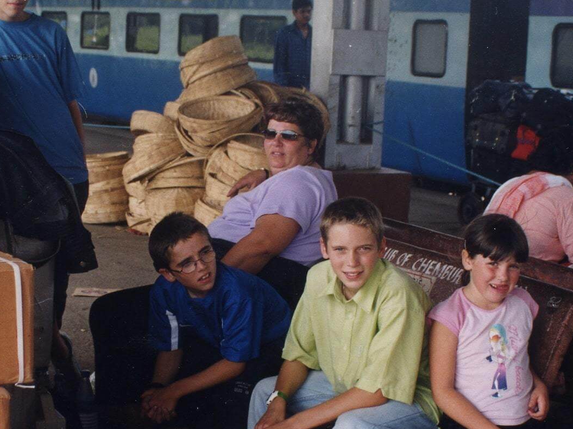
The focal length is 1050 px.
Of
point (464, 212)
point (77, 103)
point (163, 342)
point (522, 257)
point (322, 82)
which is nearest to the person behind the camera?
point (522, 257)

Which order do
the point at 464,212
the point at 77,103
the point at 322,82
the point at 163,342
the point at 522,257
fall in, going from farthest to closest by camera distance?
the point at 464,212
the point at 322,82
the point at 77,103
the point at 163,342
the point at 522,257

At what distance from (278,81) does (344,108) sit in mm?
3817

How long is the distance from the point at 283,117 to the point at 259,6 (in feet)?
27.2

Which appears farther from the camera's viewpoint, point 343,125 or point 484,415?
point 343,125

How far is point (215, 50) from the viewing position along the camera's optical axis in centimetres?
768

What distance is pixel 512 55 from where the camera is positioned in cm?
951

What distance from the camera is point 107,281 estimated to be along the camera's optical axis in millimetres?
6584

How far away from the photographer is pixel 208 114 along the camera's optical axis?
25.8 feet

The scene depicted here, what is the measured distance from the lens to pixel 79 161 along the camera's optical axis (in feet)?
14.0

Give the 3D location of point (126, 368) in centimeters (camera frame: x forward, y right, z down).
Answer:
(383, -59, 57)

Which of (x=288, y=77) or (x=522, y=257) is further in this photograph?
(x=288, y=77)

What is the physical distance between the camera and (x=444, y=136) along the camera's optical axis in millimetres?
10296

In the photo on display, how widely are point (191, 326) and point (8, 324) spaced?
118 cm

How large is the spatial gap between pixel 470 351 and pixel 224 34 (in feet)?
34.0

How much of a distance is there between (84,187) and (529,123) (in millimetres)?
4465

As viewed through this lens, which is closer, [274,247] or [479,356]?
[479,356]

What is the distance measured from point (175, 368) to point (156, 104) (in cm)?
1115

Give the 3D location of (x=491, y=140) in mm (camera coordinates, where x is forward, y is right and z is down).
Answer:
(8293, 1604, -580)

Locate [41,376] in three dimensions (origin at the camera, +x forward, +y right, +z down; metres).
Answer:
(3.47, -0.82, 0.54)

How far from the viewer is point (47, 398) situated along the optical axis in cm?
330

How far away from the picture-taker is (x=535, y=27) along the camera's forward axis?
30.4 ft

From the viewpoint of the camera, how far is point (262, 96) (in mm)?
7739
